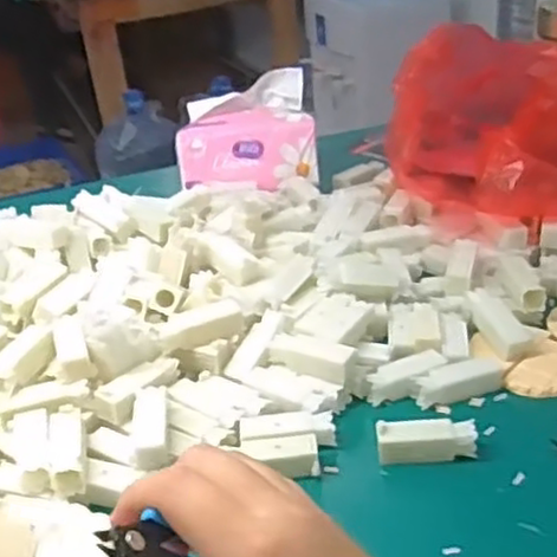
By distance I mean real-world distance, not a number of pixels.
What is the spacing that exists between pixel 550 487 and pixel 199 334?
0.25 metres

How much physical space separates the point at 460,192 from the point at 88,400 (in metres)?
0.42

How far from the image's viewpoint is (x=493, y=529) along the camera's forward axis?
17.64 inches

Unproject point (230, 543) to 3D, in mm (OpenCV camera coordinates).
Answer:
(-18, 96, 291)

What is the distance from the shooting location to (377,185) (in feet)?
2.66

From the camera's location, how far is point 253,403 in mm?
545

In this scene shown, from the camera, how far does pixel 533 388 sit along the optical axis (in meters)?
0.55

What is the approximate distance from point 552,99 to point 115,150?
5.354 ft

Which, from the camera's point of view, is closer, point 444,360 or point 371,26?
point 444,360

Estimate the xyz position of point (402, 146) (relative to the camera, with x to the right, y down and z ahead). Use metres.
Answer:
(0.116, -0.123, 0.777)

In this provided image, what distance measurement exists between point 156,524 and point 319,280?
13.71 inches

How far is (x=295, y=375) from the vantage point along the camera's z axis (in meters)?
0.57

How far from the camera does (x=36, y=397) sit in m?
0.54

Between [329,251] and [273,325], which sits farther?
[329,251]

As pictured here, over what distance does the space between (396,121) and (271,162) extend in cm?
13.6

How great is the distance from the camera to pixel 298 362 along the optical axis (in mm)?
573

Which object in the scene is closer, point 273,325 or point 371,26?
point 273,325

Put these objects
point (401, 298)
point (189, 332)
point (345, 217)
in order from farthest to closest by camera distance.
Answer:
1. point (345, 217)
2. point (401, 298)
3. point (189, 332)

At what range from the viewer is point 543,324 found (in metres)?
0.62

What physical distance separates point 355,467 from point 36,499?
7.61 inches

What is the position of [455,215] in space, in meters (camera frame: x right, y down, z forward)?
(0.167, -0.058, 0.775)

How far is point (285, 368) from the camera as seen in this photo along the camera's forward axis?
57.6cm

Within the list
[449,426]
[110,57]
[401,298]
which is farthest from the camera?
[110,57]
